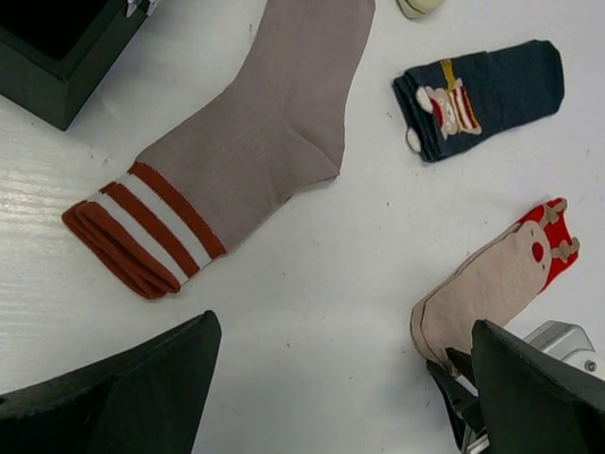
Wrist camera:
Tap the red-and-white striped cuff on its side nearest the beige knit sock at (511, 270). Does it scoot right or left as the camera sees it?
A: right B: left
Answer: B: left
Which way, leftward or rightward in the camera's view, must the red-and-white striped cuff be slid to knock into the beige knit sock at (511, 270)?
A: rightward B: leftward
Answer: A: rightward
